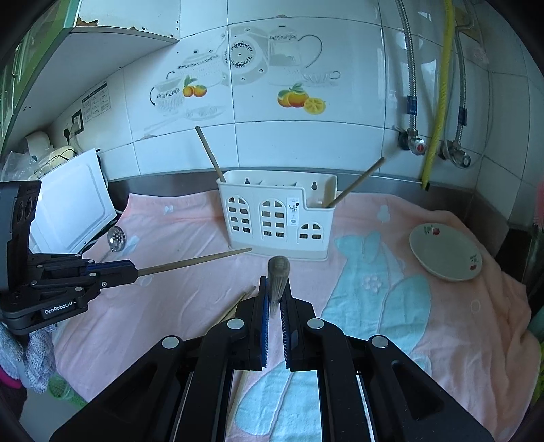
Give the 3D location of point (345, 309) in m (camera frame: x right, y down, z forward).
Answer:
(0.111, 0.116, 0.282)

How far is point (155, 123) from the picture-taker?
1.431 ft

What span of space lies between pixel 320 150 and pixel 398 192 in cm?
20.7

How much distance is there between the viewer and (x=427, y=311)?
24.7cm

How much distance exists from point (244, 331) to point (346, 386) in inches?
1.66

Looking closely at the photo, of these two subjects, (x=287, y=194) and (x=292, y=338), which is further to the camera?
(x=287, y=194)

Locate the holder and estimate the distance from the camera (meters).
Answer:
[275,217], 0.336 meters

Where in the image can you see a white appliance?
[71,210]

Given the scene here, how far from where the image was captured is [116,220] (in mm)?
558

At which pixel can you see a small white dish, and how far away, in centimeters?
[445, 251], 33.6 centimeters

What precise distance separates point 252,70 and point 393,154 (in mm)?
362

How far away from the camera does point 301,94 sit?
1.189ft

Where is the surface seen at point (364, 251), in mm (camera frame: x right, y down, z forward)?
(185, 39, 387)

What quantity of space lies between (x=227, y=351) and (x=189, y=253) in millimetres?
375

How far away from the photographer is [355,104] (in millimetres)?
352

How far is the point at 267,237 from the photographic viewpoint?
1.199 feet

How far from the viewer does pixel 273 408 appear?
0.569ft

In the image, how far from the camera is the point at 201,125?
43.2 centimetres

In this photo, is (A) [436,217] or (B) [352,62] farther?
(A) [436,217]

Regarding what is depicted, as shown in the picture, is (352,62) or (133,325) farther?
(352,62)
